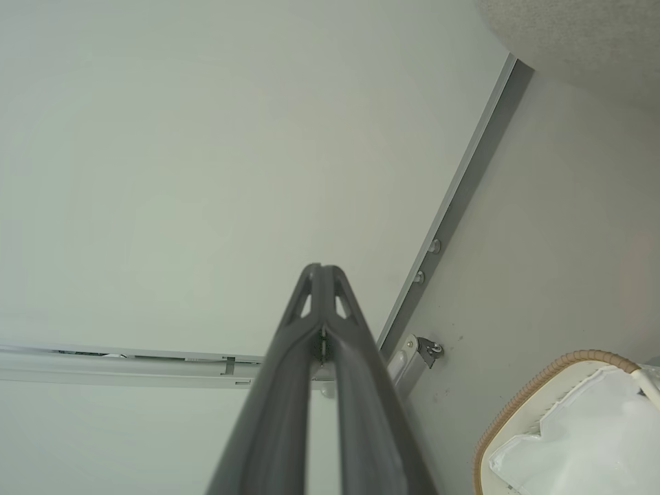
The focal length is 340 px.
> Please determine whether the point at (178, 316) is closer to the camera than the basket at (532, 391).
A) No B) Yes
A
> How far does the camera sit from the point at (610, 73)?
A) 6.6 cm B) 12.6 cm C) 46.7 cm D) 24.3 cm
D
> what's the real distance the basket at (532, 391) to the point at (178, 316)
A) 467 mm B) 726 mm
B
